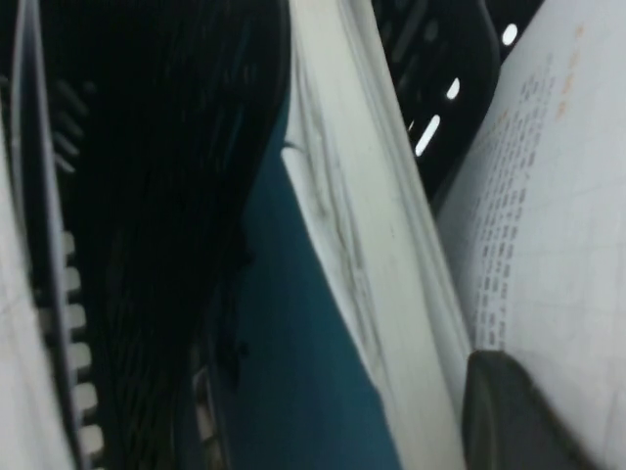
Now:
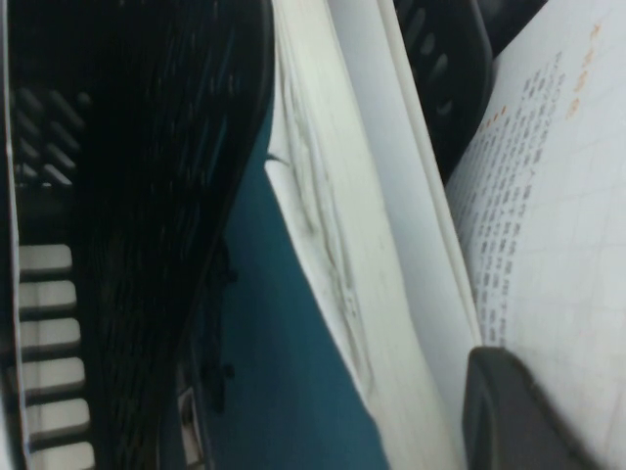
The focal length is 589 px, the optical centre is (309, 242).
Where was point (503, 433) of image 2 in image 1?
on the gripper
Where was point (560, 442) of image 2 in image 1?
on the gripper
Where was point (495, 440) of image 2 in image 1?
on the gripper
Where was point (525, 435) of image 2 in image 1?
on the gripper
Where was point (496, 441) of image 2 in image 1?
on the gripper
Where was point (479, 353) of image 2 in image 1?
on the gripper
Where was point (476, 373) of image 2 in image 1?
on the gripper
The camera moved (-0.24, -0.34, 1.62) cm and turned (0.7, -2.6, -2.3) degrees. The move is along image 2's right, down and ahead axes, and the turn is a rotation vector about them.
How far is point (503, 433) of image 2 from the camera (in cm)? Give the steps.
Match in image 1: it moves with the camera, so can't triangulate
Estimated depth: about 8.0 cm
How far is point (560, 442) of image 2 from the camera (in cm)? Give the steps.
Match in image 1: it moves with the camera, so can't triangulate
Estimated depth: about 7.8 cm
